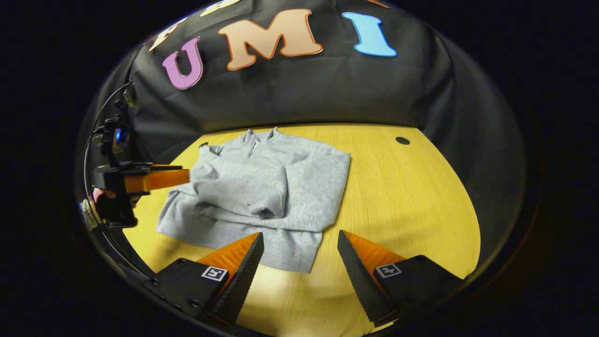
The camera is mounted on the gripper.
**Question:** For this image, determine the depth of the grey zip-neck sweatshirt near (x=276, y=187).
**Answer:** 11.2 in

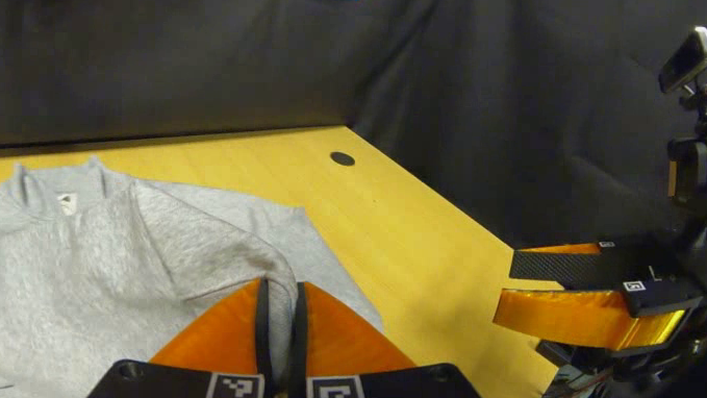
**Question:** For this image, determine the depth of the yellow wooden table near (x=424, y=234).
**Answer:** 20.7 in

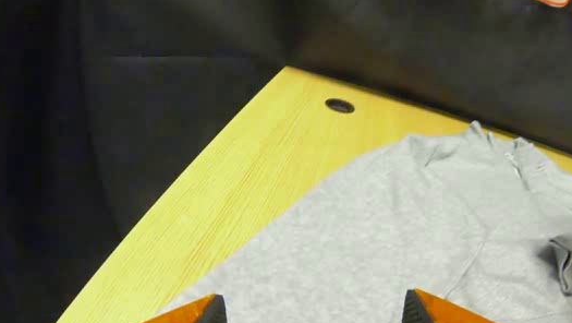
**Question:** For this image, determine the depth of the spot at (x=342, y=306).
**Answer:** 10.0 in

